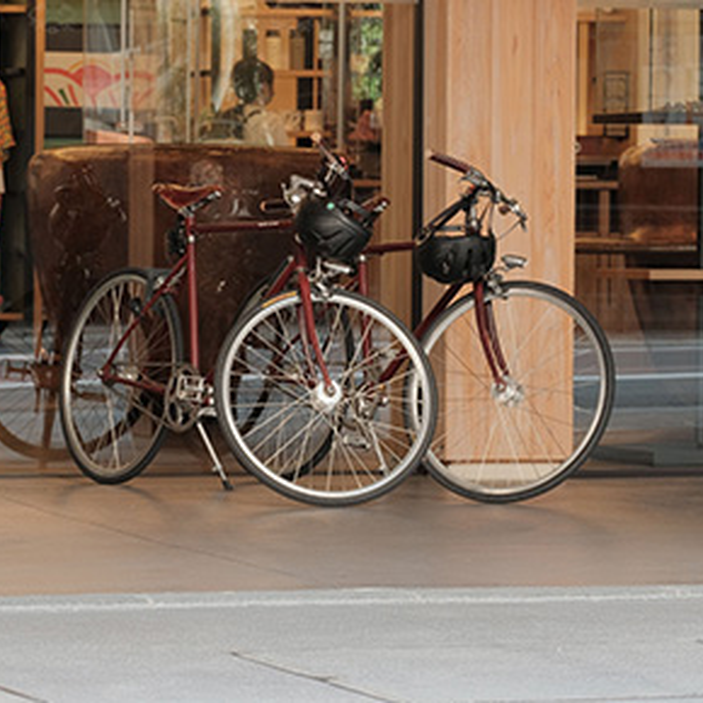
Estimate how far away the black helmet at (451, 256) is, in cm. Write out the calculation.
Endpoints: (417, 261), (496, 256)
True size ≈ 22.6 cm
Size in the image = √((496 − 417)² + (261 − 256)²) = 79 px
Focal length ≈ 4570 px
Distance = focal length × true size / size in the image = 4570 × 22.6 / 79 = 1307.4 cm
